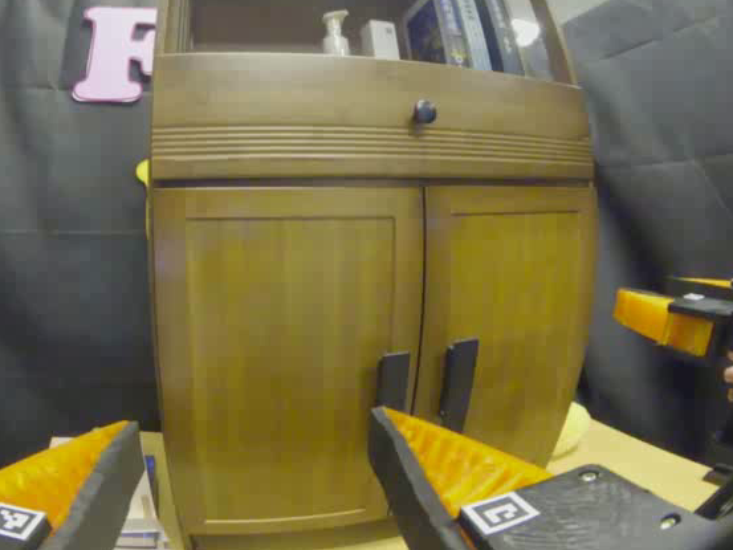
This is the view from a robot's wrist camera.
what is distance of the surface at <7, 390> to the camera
Maybe 54.9 centimetres.
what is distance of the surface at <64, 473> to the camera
Maybe 8.2 centimetres.
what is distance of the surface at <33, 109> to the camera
Maybe 49.6 centimetres.
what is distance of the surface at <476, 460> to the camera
Maybe 10.7 centimetres.
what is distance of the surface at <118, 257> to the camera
Maybe 58.9 centimetres.
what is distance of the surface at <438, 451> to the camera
Maybe 11.5 centimetres.
